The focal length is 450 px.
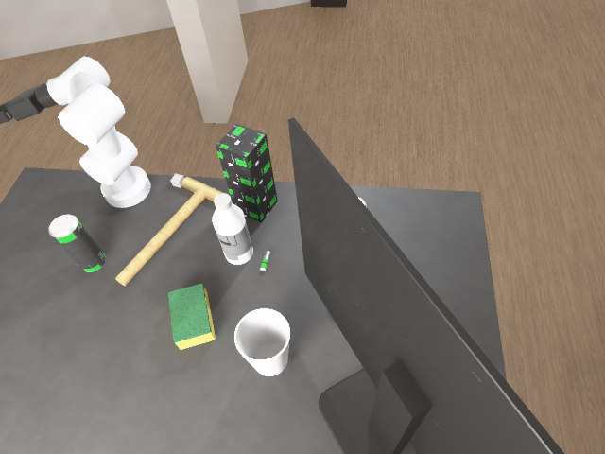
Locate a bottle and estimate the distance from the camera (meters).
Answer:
[232,230], 0.815 meters

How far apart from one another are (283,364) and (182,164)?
185.7cm

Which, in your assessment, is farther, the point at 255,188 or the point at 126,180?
the point at 126,180

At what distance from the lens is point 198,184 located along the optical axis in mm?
1009

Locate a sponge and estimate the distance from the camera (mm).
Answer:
[191, 316], 802 mm

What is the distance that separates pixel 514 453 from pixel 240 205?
0.71 meters

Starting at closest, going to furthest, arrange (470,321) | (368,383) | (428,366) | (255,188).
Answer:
(428,366) < (368,383) < (470,321) < (255,188)

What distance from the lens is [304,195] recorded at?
573mm

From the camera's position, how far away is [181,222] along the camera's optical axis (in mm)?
963

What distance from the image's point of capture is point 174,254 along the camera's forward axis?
36.69 inches

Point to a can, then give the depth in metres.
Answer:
(77, 242), 0.840 metres

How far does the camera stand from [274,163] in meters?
2.36

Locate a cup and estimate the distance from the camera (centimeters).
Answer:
[264,340], 79.3 centimeters

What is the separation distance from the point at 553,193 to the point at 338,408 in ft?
6.13

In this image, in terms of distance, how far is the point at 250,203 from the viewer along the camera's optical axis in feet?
3.04

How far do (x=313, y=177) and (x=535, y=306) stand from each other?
64.30 inches

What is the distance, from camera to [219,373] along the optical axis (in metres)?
0.78

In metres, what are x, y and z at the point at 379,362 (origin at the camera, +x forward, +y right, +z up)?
(0.585, 0.101, -0.178)

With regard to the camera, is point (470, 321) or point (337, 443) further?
point (470, 321)

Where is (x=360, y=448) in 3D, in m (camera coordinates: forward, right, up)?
(0.686, 0.089, -0.341)

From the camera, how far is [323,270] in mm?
649
